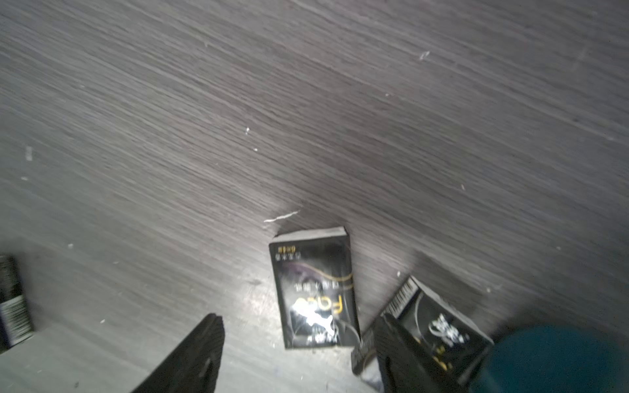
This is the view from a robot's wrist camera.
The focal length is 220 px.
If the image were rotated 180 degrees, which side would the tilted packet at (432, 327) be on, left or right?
left
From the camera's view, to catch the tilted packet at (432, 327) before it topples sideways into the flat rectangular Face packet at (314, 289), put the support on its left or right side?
left
